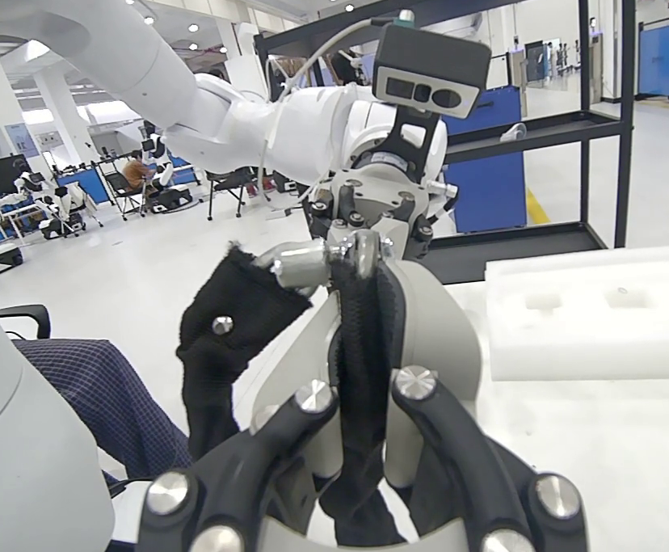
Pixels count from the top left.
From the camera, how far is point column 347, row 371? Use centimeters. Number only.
11.0

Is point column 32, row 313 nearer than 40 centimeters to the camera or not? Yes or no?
no

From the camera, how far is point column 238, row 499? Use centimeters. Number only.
6.7

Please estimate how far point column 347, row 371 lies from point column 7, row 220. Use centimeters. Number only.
544.9

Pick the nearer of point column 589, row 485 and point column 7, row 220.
point column 589, row 485

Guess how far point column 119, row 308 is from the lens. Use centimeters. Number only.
262.4

